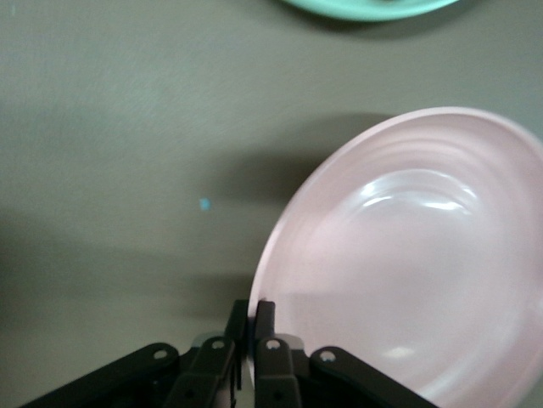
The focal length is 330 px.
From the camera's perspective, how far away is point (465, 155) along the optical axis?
0.157m

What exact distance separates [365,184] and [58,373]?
0.235 meters

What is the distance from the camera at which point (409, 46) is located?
0.183 m

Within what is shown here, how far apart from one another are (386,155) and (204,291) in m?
0.137

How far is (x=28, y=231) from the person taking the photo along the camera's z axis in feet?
0.660

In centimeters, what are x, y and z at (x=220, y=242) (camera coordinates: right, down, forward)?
(-3.3, 2.2, 20.4)

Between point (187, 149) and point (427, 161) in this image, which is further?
point (187, 149)

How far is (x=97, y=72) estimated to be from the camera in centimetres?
18.3

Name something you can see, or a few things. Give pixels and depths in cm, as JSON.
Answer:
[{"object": "pink plate", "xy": [407, 256], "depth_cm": 18.0}]

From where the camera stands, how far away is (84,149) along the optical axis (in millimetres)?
192

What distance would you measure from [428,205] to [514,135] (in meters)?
0.049

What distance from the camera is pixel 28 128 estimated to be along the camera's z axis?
7.43 inches

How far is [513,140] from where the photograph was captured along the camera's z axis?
0.146 meters

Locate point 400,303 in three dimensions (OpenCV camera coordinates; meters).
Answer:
(0.072, 0.055, 0.186)

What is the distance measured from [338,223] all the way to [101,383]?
0.395 ft

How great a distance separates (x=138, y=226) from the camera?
202 mm
